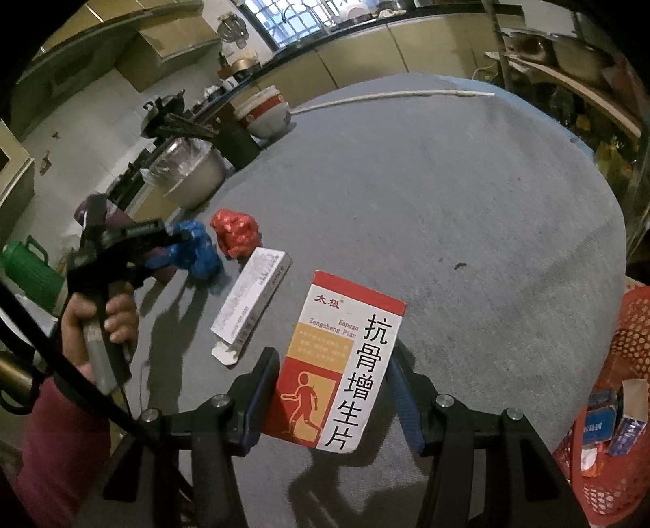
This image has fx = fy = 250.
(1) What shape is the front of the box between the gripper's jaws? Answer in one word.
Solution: Rectangular
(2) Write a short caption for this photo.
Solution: A gripper reaches toward a red and white box on a cloth-covered table in a kitchen.
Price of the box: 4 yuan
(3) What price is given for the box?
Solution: The price given for the box is 4 yuan.
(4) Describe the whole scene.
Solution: A wide-angle view shows a table covered in grey cloth in a kitchen, with boxes, crumpled red and blue items and some bowls on or near it. Black gripper jaws are in the foreground, and a person's hand holds another black device at the left. Cabinets and a counter run along the back, and a red basket sits at the right.
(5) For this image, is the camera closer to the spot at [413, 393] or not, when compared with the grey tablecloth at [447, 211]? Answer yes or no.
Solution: yes
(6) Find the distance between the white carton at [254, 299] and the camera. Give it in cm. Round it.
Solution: Its depth is about 22 cm.
